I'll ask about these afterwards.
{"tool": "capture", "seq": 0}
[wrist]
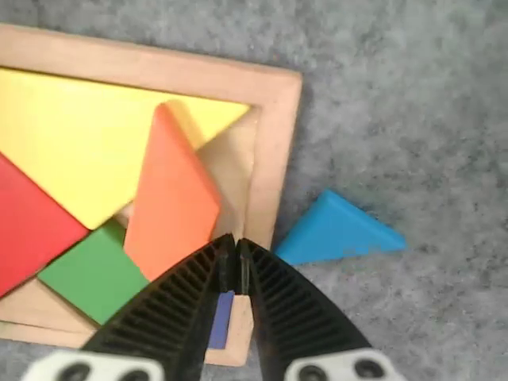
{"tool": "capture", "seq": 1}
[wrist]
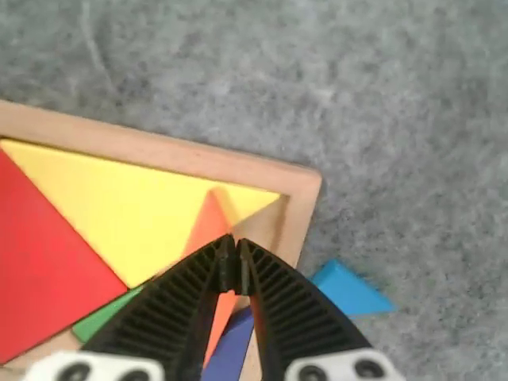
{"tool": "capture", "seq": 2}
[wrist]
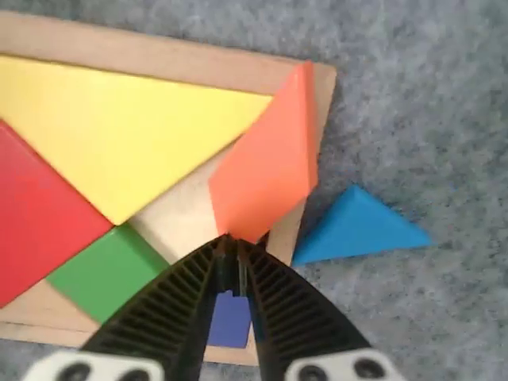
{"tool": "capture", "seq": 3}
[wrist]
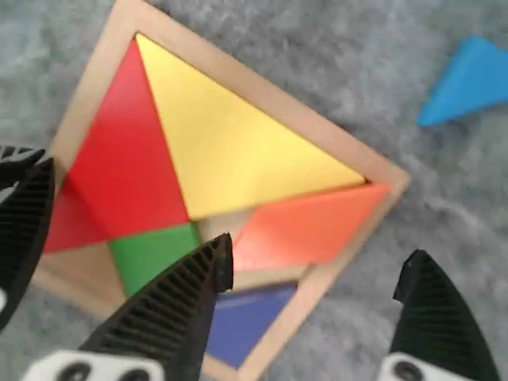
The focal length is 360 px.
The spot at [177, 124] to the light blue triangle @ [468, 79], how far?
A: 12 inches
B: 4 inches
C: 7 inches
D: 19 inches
B
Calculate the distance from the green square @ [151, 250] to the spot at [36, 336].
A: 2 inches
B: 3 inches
B
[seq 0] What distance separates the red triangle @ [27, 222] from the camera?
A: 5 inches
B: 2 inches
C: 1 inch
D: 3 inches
A
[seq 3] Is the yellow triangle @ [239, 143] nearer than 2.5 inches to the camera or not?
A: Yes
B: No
B
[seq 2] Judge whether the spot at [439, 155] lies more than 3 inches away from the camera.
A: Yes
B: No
A
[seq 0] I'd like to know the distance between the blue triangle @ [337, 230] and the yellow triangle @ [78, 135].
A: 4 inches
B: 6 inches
A
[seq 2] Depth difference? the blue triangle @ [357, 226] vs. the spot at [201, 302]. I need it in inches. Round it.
1 inch
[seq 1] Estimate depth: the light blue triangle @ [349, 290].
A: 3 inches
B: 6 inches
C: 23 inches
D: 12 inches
B
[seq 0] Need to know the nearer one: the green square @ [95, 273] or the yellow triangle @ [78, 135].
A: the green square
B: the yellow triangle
B
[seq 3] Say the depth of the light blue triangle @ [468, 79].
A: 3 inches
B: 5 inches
B
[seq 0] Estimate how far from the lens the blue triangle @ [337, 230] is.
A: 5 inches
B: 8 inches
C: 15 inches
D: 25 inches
A
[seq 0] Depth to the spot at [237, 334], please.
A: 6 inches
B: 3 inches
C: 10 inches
A
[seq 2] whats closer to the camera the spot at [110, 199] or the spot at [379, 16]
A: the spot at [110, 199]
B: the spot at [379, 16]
B
